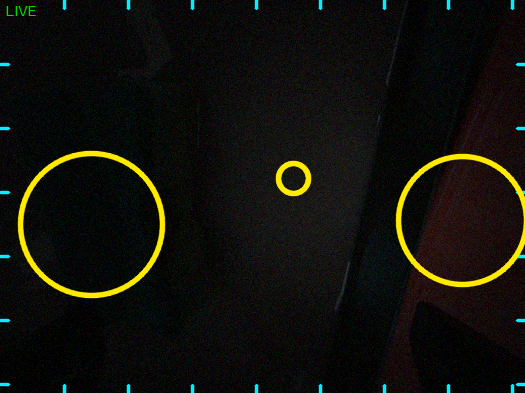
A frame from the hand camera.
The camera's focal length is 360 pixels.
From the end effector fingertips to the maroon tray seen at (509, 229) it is 111 mm.
